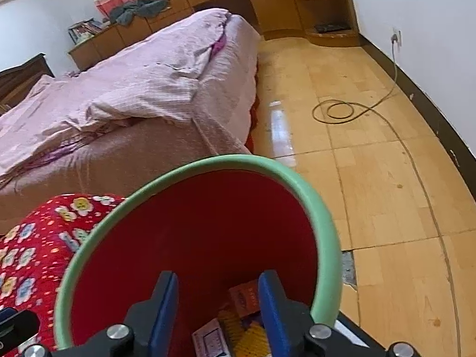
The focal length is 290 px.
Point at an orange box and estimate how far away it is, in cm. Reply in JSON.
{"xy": [245, 297], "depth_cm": 38.1}
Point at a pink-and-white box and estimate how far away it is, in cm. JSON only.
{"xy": [213, 353], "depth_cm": 34.9}
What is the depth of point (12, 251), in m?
0.371
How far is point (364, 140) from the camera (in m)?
1.067
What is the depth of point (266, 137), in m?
1.331
